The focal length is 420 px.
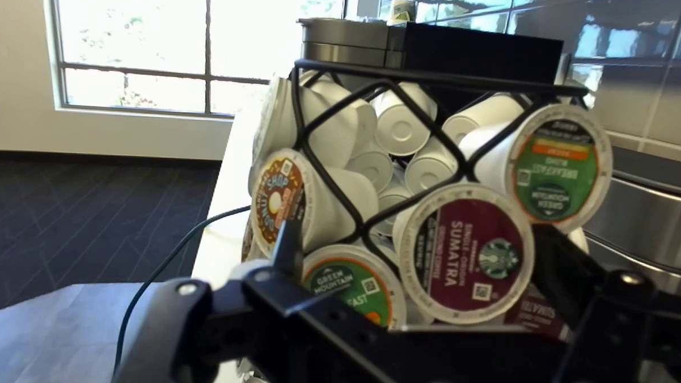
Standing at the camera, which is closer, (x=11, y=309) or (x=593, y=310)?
(x=593, y=310)

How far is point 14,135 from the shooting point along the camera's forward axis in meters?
3.555

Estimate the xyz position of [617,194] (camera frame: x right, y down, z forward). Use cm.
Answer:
(18.6, 0.2, 28.3)

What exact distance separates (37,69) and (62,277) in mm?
2292

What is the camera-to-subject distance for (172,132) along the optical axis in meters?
3.759

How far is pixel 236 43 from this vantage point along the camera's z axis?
12.094ft

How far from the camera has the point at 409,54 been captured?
0.522 m

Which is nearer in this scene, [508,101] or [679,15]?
[508,101]

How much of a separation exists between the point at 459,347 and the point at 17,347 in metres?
2.011

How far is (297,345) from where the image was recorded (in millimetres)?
95

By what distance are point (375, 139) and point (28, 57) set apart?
4.172 meters

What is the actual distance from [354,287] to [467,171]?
0.066 meters

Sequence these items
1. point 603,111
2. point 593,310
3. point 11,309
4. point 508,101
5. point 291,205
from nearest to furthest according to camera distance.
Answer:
point 593,310, point 291,205, point 508,101, point 603,111, point 11,309

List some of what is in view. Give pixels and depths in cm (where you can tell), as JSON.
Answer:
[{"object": "donut-print pod", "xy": [279, 198], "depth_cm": 18.1}, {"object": "maroon Sumatra lid", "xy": [466, 254], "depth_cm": 14.6}, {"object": "black wire pod rack", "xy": [462, 167]}, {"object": "green-lidded pod", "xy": [341, 282], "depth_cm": 16.4}]

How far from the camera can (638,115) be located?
595 mm

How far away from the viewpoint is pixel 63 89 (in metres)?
3.582

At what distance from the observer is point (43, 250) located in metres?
2.256

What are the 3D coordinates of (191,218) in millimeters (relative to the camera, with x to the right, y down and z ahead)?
(-1021, 184, 2837)
